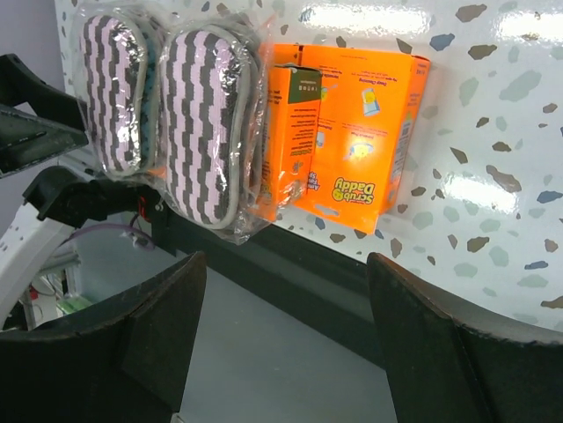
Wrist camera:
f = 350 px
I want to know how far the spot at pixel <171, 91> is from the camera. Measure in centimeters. 26.7
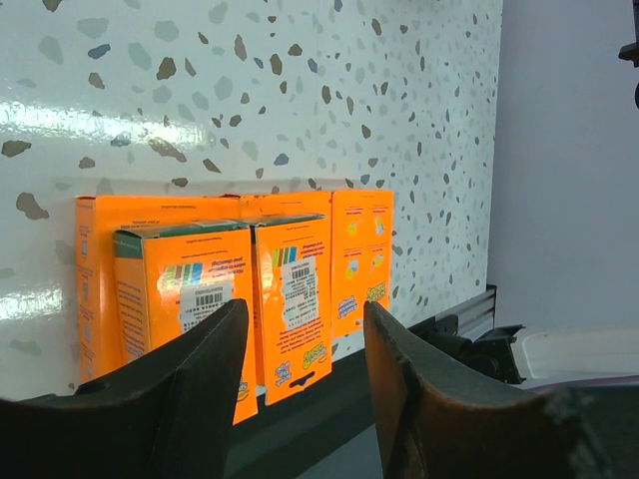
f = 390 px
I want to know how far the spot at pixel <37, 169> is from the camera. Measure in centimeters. 23.9
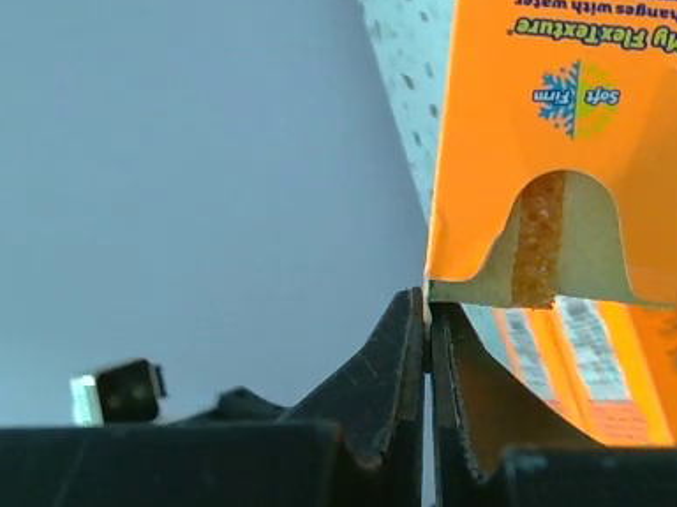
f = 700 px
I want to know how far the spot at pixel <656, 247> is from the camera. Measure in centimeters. 11.3
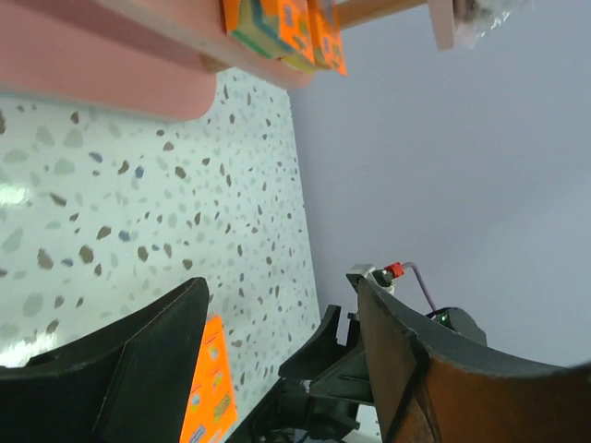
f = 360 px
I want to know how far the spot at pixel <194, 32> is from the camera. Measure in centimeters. 25.1
